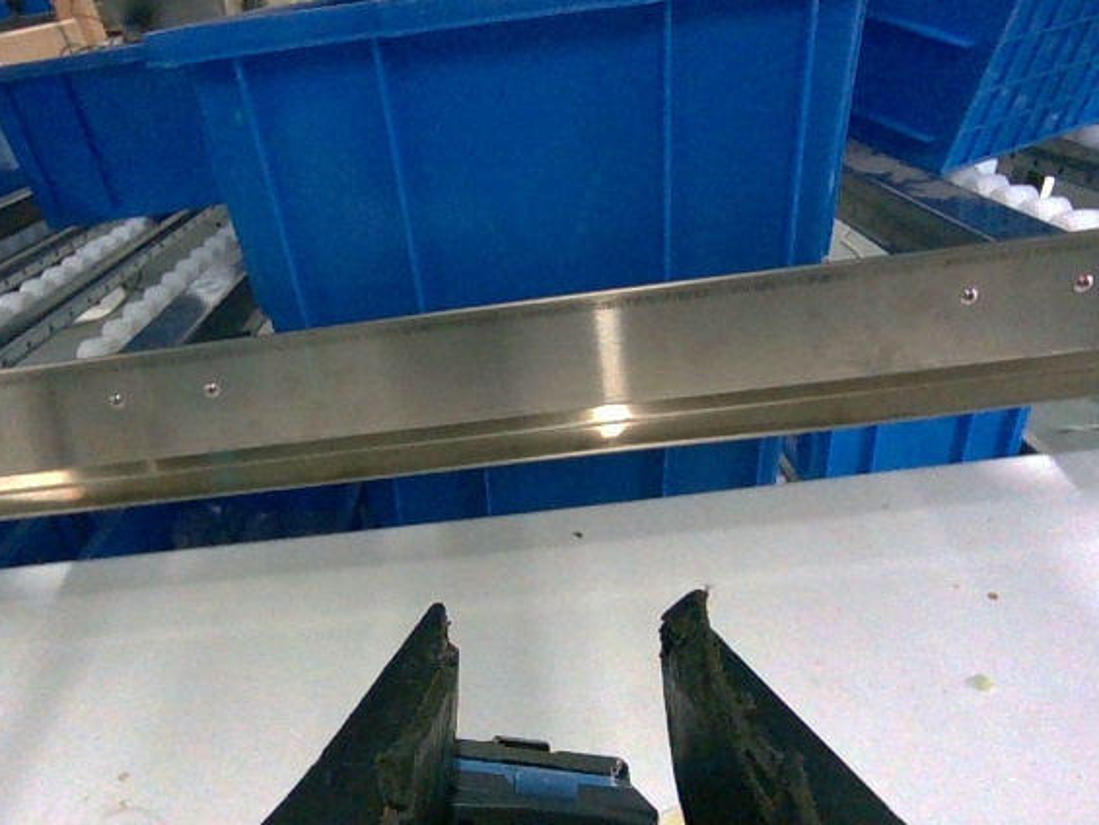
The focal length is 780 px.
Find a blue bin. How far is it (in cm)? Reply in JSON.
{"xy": [102, 129], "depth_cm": 84.3}
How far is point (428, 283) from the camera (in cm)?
42.5
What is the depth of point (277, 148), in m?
0.385
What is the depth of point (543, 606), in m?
0.476
